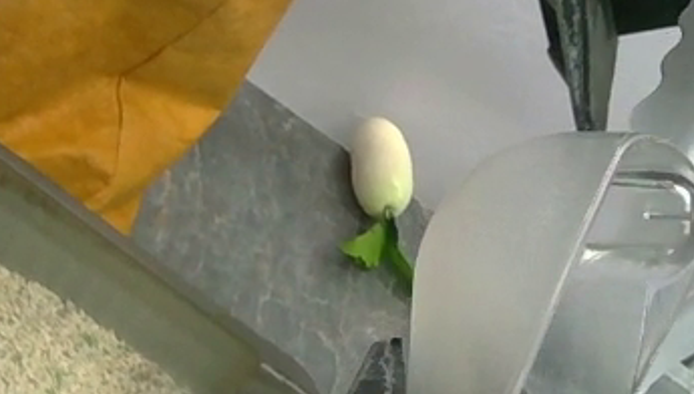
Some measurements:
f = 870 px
Q1. Point (131, 155) closer than point (397, 137)?
A1. Yes.

Q2. Point (69, 328) and point (274, 230): which is further from the camera?
A2. Point (274, 230).

Q3. Checking: how far is point (397, 137) from point (182, 15)?
A3. 32.8 centimetres.

Q4. Tell me whether point (447, 356) is closer to the camera than point (182, 15).
A4. Yes.

Q5. Checking: how far is point (105, 292) from my camera right now?
A5. 60.0 centimetres.

Q6. Distance, point (105, 292) to point (69, 328)?
A6. 3.4 centimetres.

Q7. I'd like to know the distance between point (447, 356) and point (131, 155).
A7. 55.5 centimetres.

